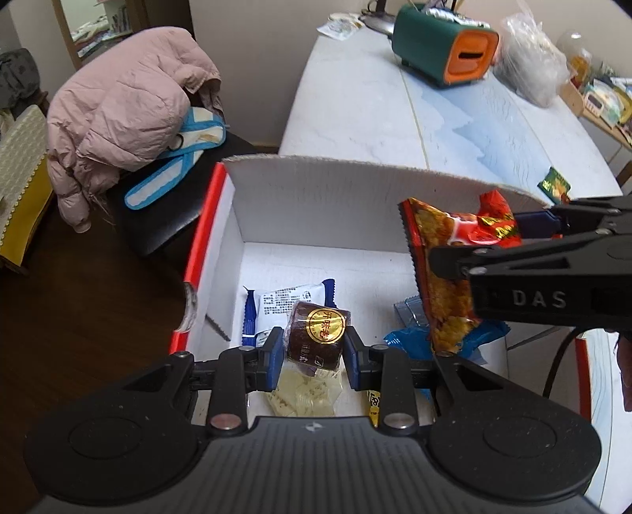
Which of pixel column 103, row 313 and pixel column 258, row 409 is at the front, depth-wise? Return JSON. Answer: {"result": "pixel column 258, row 409"}
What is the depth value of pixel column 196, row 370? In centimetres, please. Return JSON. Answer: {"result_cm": 9}
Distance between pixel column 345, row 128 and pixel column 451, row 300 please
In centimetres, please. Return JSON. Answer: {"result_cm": 30}
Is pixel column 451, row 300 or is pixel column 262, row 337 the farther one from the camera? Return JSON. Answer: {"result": "pixel column 262, row 337"}
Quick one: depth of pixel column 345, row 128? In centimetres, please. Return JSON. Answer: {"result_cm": 37}
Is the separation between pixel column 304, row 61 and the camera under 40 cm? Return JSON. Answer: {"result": false}
